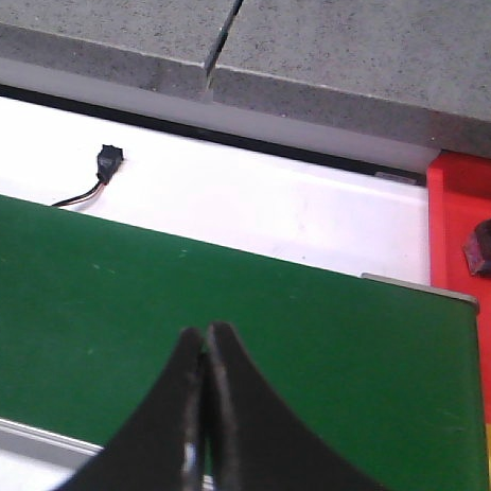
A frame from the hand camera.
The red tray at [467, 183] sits 45 centimeters from the gripper's fingertips.
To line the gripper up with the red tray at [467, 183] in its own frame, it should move 24 centimeters right and 7 centimeters down.
